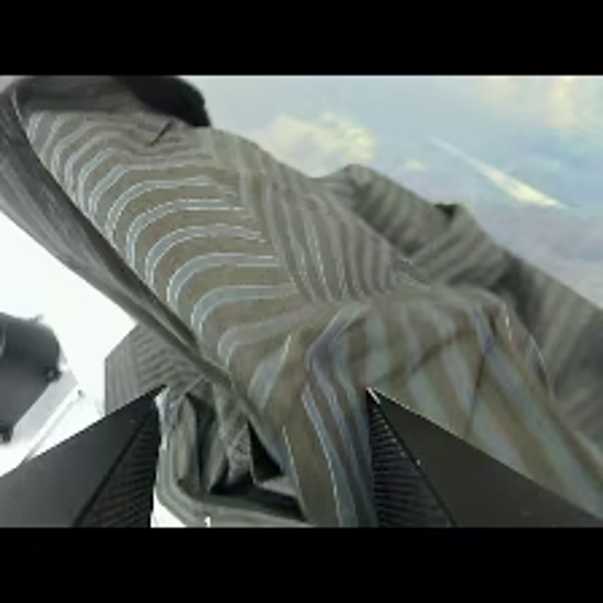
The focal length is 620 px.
Compared with the spot at pixel (585, 222), is the spot at pixel (362, 114) closer to the camera? Write 1 for yes and 0 for no.
=> 0
Is the spot at pixel (33, 249) more in the foreground than the spot at pixel (464, 165)? Write 1 for yes and 0 for no.
=> 0
How much distance lies between the spot at pixel (362, 114) and the spot at pixel (33, 249), point to point? Reply in plain English.
=> The distance separating the spot at pixel (362, 114) and the spot at pixel (33, 249) is roughly 51.2 centimetres.
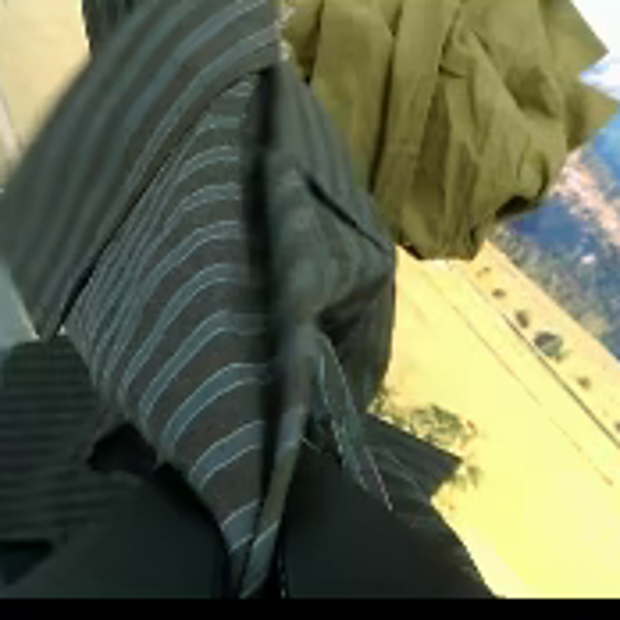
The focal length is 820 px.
Compared with the spot at pixel (497, 293), is the spot at pixel (497, 554) closer to the camera? Write 1 for yes and 0 for no.
=> 1
Is the spot at pixel (507, 204) more in the foreground than the spot at pixel (514, 440)? Write 1 for yes and 0 for no.
=> 0
How much distance lies between the spot at pixel (497, 293) and the spot at pixel (429, 133), point to point? Reply in plain English.
=> The distance separating the spot at pixel (497, 293) and the spot at pixel (429, 133) is roughly 14.6 centimetres.
